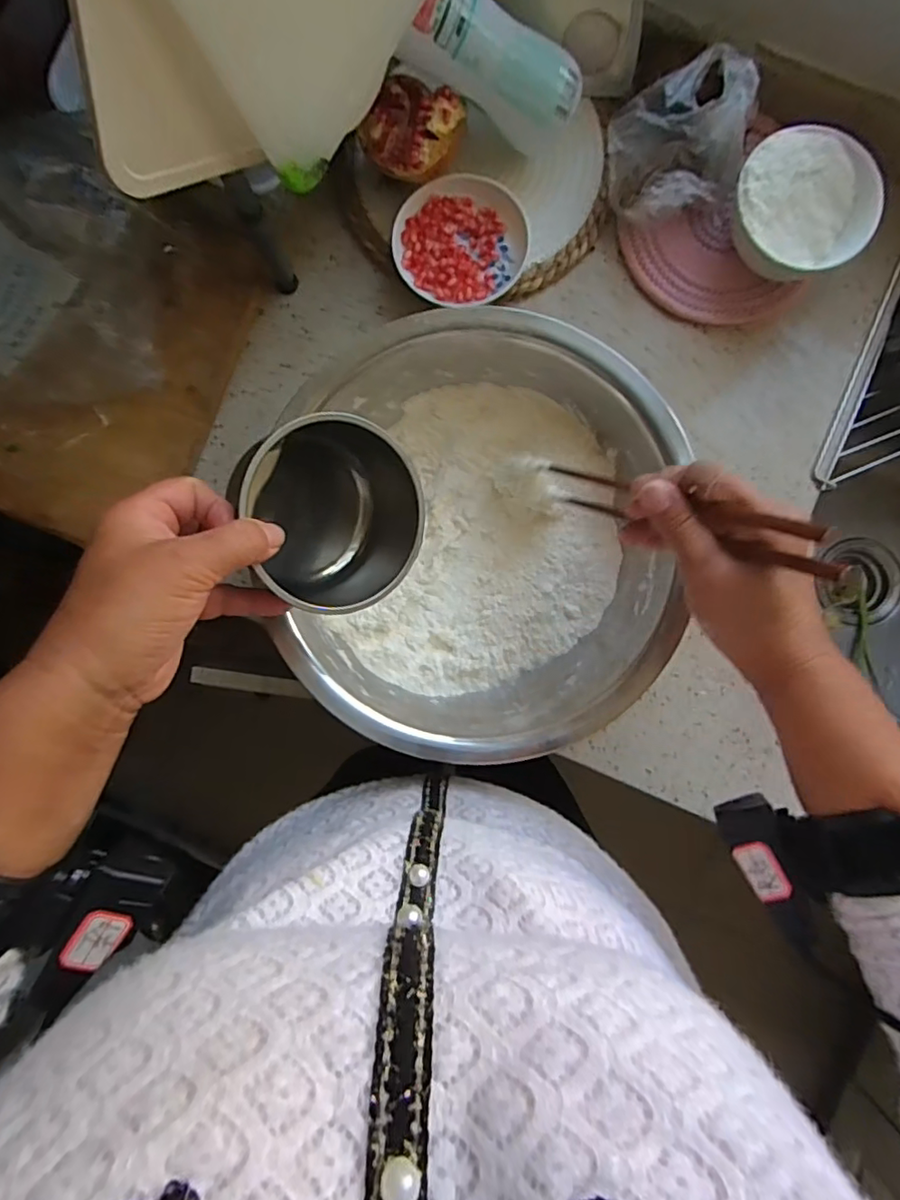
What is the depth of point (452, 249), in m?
0.49
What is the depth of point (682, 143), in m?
0.43
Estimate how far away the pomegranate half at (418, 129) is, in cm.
47.5
